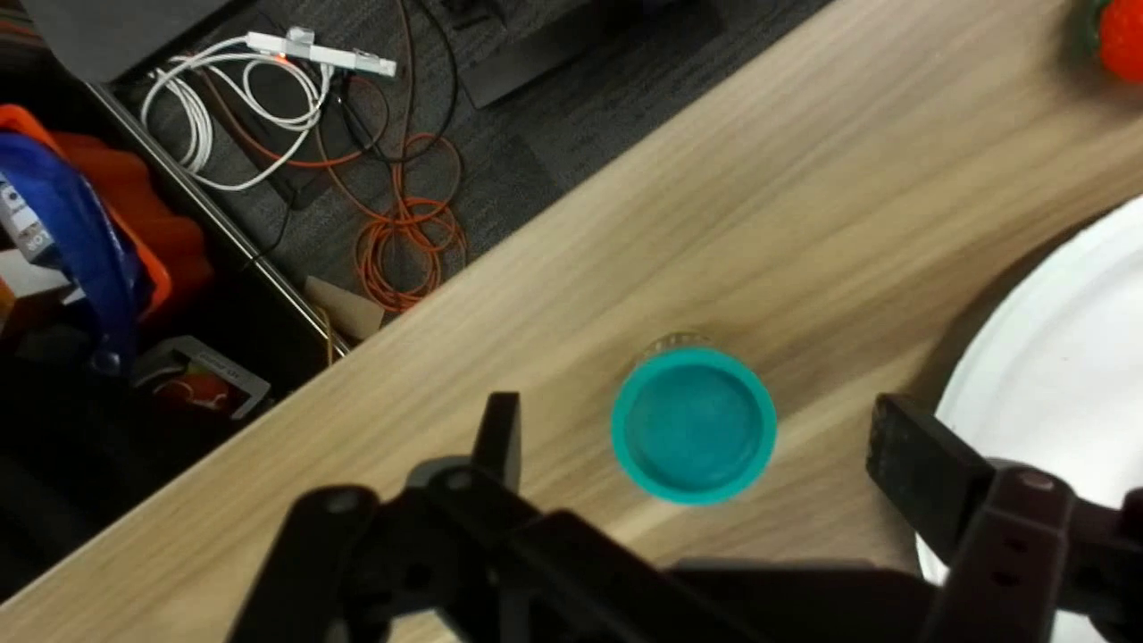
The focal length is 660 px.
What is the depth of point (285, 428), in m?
0.279
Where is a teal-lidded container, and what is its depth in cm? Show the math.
Position in the image: (696, 425)
Edges: (613, 401), (772, 450)
Size in pixels = √((772 − 613)² + (450 − 401)²) = 166 px
Actual size ≈ 5.1 cm
Depth = focal length × actual size ÷ size in pixels = 660 × 5.1 ÷ 166 = 20.3 cm
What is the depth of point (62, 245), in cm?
98.5
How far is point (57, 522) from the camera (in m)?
0.719
